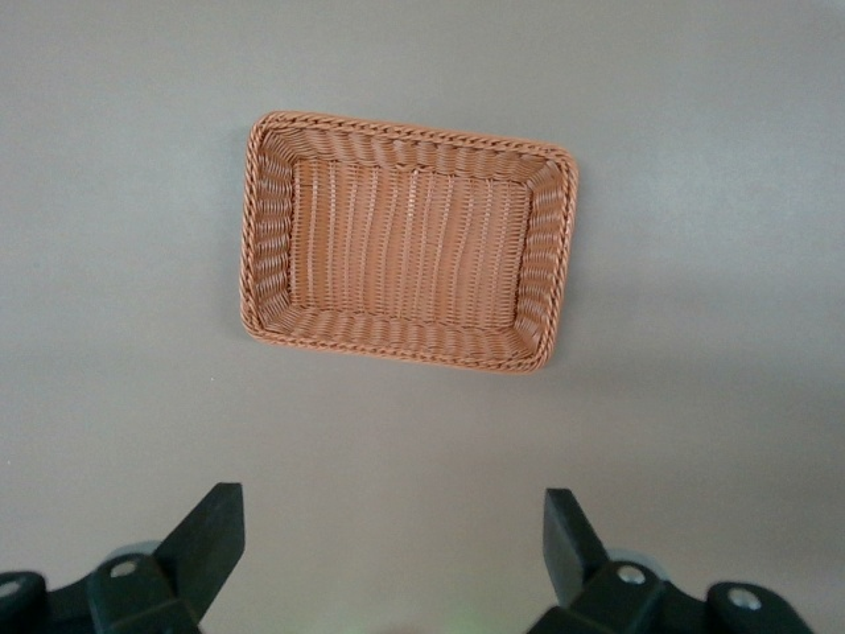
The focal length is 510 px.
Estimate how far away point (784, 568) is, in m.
0.671
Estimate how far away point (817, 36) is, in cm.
55.9
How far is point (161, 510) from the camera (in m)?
0.665
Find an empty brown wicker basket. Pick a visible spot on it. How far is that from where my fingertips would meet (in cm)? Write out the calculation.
Where the fingertips would meet: pixel (394, 516), depth ≈ 16.4 cm
Empty brown wicker basket: pixel (398, 346), depth ≈ 56.9 cm
Ahead = object depth − fingertip depth = 56.9 − 16.4 = 40.5 cm
Right of the fingertips ≈ -2.1 cm
Down from the fingertips ≈ -3.6 cm
Distance = √(ahead² + right² + down²) = √(40.5² + (-2.1)² + (-3.6)²) = 40.7 cm
